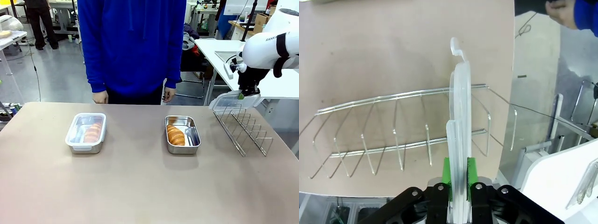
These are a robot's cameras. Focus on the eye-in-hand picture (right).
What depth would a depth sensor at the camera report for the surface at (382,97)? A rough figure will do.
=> 26 centimeters
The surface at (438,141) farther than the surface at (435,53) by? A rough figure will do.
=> 5 centimeters
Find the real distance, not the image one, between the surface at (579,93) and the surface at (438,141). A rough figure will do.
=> 192 centimeters
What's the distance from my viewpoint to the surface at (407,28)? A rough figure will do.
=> 23 centimeters
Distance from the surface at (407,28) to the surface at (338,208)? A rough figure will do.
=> 159 centimeters
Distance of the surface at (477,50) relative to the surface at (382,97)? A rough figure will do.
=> 17 centimeters
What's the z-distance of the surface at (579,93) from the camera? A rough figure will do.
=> 151 centimeters
